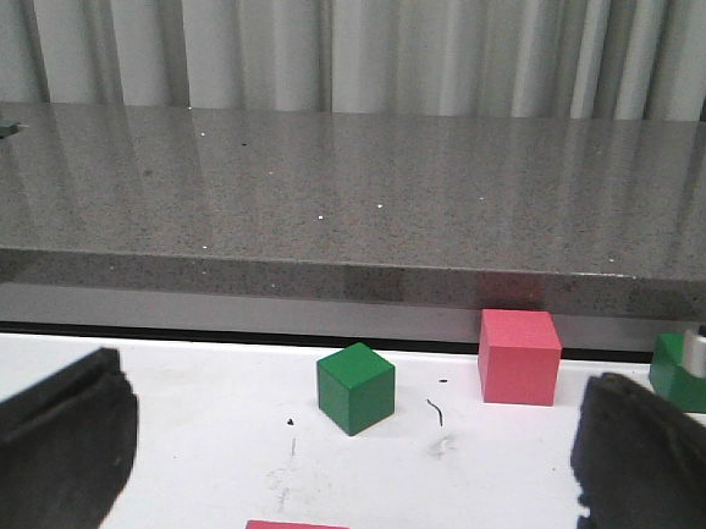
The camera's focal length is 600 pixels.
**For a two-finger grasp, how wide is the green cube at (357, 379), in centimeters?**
I'd say 6.3 centimeters.

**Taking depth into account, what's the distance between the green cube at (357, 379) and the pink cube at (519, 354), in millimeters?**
Just about 137 millimeters.

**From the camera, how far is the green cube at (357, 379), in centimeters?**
About 47.5 centimeters from the camera.

